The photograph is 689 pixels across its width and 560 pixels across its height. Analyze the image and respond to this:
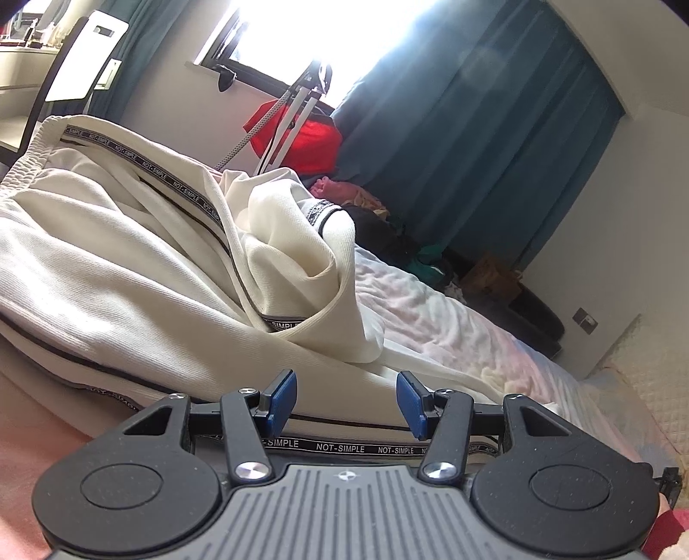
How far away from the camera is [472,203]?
168.1 cm

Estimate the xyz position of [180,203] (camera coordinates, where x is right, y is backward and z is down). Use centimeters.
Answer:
(-17.8, -29.5, -9.9)

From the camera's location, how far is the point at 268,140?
3.645 feet

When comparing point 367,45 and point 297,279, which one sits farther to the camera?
point 367,45

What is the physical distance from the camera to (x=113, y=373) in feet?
0.436

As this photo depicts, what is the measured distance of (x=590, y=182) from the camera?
1649 mm

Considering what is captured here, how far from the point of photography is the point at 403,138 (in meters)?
1.470

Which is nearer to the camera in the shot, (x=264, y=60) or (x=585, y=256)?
(x=264, y=60)

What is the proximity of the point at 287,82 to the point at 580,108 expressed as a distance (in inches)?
72.22

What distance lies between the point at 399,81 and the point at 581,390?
5.207ft

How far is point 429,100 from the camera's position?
1376 millimetres

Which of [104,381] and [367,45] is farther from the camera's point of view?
[367,45]

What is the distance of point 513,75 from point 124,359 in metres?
2.038

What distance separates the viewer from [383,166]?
5.025 feet

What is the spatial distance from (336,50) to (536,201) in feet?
4.968

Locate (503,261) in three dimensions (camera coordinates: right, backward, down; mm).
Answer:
(1024, -1944, -233)

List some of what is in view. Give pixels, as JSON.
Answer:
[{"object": "trousers", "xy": [129, 275]}]

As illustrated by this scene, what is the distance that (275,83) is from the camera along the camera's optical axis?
1.349 meters
